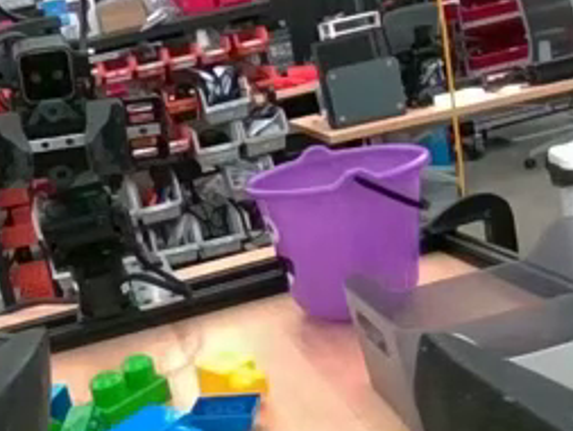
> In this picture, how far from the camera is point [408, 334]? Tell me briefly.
Estimated at 443 millimeters.
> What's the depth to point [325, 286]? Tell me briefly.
Estimated at 645 millimeters.
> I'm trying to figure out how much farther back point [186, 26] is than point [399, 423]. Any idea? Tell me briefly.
1821 millimeters.
